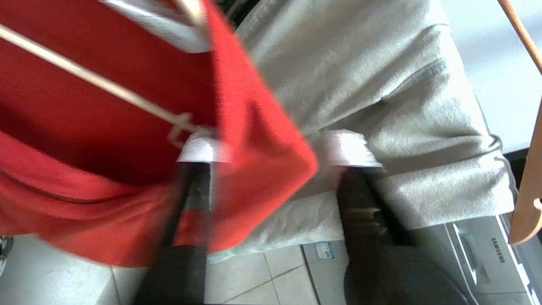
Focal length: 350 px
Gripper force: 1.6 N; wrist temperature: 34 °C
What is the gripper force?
1.6 N
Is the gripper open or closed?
The gripper is open.
Camera-wise, the washing machine at pixel x=489, y=258 or the spot at pixel x=299, y=109, which is closer?
The spot at pixel x=299, y=109
Determine the additional camera distance of the spot at pixel x=253, y=292 over the spot at pixel x=441, y=199.
82.6 cm
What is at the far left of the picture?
Red fabric with a pale cord
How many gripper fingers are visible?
Two
